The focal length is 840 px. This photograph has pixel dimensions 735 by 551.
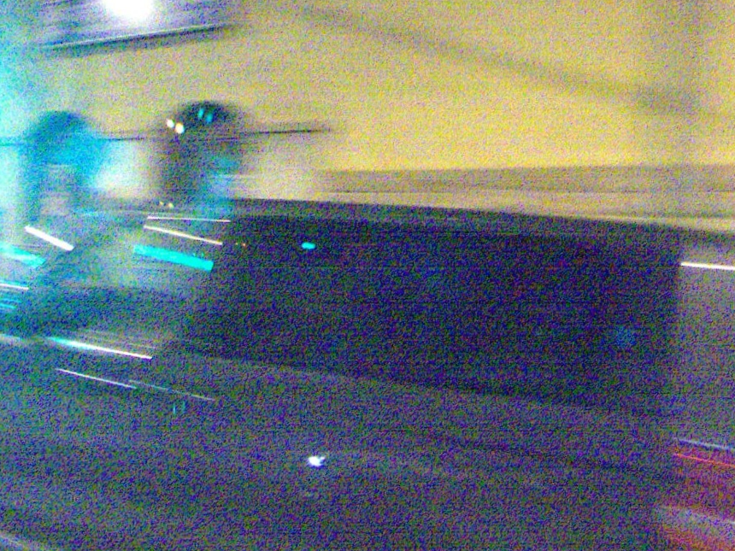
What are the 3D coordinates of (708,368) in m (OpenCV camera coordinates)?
(0.96, 0.25, 2.26)

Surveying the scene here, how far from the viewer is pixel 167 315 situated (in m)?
3.52

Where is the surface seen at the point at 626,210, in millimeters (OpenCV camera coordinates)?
(1954, -477, 6175)

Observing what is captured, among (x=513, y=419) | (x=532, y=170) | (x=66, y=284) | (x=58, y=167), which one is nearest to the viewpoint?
(x=513, y=419)

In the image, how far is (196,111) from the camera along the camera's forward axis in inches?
374

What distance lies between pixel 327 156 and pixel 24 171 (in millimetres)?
4870

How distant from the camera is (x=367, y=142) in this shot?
7.78m

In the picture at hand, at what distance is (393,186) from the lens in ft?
24.7

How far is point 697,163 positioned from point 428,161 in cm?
237

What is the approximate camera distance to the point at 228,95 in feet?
29.4

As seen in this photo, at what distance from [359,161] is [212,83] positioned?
2.14 m

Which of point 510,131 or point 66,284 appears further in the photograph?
point 510,131

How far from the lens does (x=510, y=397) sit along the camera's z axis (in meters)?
2.49

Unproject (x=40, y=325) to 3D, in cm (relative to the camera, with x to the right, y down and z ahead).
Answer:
(-142, 22, 395)

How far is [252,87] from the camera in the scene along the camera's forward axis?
8779mm

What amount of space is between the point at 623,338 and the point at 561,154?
441cm

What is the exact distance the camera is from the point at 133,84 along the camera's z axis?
387 inches

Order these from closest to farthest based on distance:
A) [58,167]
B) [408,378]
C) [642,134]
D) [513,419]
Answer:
[513,419], [408,378], [642,134], [58,167]

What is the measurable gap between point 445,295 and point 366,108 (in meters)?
5.25

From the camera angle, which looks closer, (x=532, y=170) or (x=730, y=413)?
(x=730, y=413)

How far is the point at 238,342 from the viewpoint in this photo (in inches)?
128

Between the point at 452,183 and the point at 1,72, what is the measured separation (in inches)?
272

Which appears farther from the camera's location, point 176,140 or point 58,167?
point 58,167
